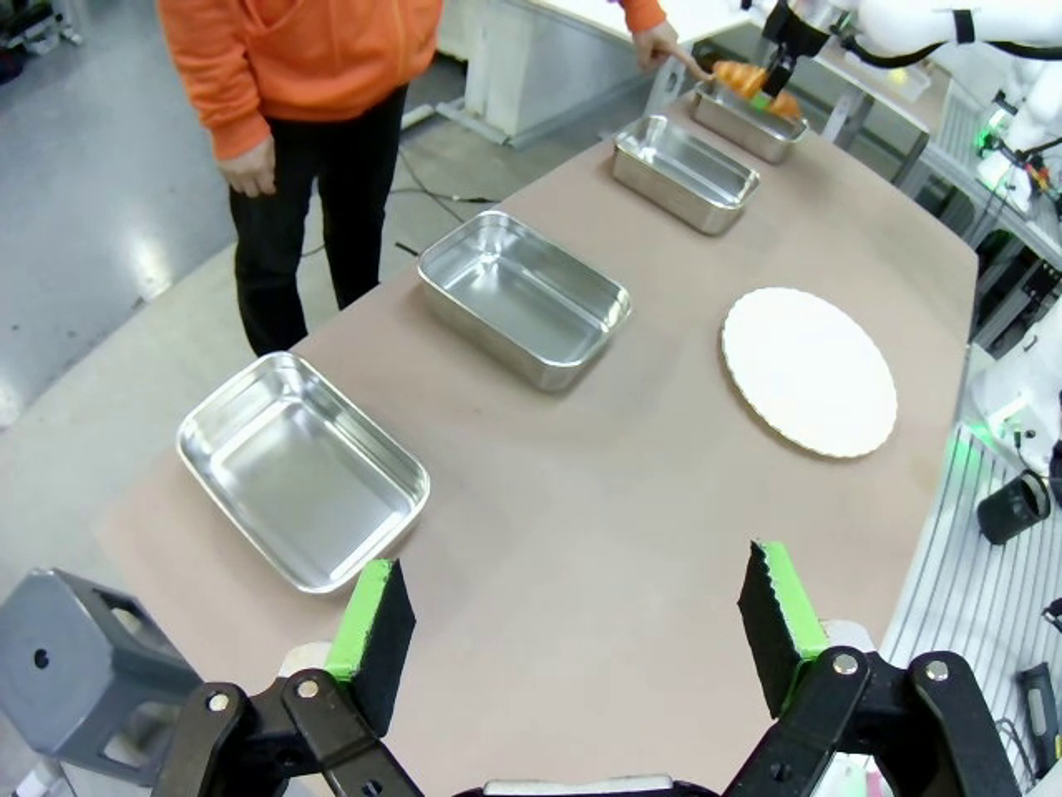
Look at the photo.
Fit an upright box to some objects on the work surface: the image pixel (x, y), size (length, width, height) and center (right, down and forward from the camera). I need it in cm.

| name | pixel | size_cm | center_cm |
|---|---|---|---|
| silver metal tray | [314, 485] | [17.8, 13.0, 4.5] | [-18.3, 5.5, 44.5] |
| silver metal tray | [535, 308] | [18.6, 13.7, 5.2] | [-1.2, -9.3, 57.0] |

